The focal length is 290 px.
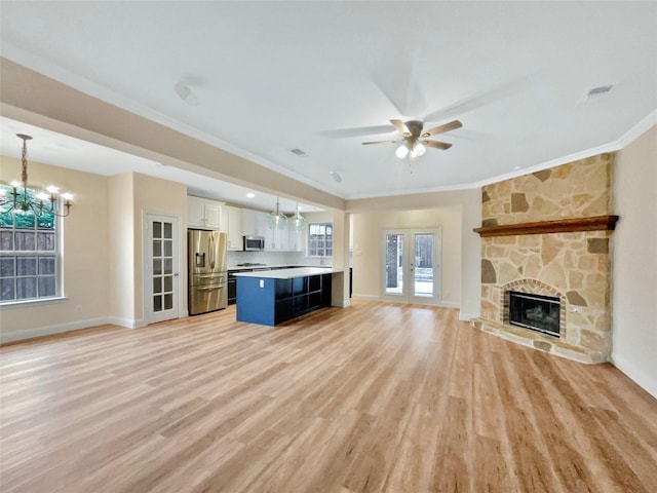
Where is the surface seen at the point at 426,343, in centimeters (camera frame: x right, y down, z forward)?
(145, 143, 429)

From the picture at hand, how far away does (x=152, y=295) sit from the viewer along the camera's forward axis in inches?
208

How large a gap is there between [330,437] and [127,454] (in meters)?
1.36

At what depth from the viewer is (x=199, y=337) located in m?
4.45

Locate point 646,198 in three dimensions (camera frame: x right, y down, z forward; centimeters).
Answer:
(324, -49, 296)

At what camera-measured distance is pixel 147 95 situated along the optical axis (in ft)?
7.58

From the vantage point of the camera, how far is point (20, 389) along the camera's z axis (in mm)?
2783

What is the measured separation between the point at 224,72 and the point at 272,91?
379 mm

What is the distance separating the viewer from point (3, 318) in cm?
415

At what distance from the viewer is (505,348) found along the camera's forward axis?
4.08 metres

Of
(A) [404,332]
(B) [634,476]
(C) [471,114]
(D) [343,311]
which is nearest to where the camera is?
(B) [634,476]

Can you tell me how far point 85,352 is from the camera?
3.76m

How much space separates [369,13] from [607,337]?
4.51 m

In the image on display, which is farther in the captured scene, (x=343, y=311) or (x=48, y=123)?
(x=343, y=311)

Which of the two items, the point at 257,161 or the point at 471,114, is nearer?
the point at 471,114

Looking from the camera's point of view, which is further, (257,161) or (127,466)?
(257,161)

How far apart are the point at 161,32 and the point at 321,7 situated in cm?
94

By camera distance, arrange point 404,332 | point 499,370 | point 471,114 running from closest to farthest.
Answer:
1. point 471,114
2. point 499,370
3. point 404,332

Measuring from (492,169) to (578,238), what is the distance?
1492 mm

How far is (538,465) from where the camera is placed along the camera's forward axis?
1.85m

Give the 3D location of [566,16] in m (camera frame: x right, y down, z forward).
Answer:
(1.25, -1.21, 1.53)

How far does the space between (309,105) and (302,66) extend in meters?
0.53

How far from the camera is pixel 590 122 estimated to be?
9.32ft
